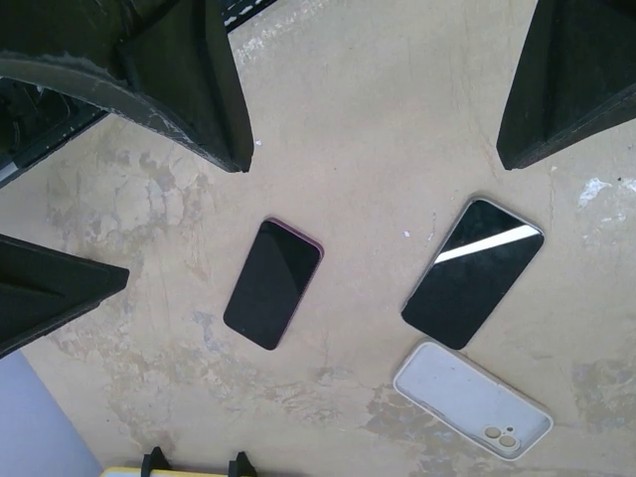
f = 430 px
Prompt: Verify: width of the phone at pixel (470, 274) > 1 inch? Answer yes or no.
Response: Yes

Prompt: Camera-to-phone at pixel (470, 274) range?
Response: 15.0 inches

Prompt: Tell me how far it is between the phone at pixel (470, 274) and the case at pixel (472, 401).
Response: 5.7 inches

